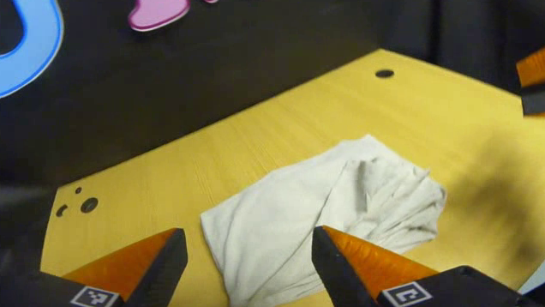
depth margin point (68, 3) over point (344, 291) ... 6 in.
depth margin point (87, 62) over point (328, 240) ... 7 in.
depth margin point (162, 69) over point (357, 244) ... 11 in.
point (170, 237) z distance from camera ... 5 in.
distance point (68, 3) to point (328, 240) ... 16 in.
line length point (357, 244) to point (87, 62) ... 16 in.
